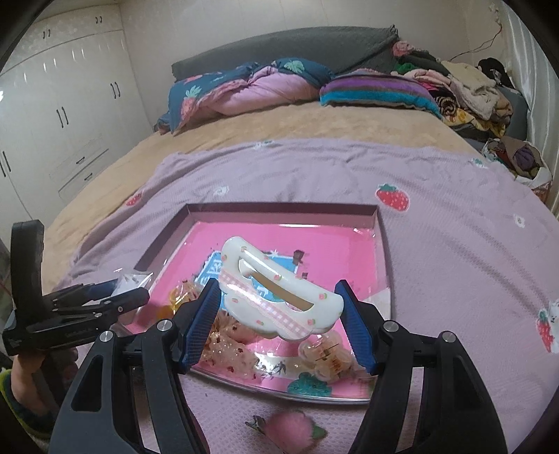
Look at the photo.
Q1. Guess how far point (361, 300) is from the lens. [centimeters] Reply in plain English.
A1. Along the camera's viewing axis, point (361, 300) is 20.1 cm out.

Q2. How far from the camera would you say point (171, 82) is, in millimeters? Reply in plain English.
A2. In camera coordinates, point (171, 82) has a depth of 1820 mm.

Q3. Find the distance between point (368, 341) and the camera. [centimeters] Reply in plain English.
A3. Measured from the camera, point (368, 341) is 6.7 cm away.

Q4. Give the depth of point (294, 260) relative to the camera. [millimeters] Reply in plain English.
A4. Point (294, 260) lies at roughly 258 mm from the camera.

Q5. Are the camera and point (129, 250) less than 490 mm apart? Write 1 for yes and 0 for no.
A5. 1

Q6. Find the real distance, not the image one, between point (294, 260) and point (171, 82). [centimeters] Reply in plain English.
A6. Straight-line distance, point (294, 260) to point (171, 82): 264.2 cm.

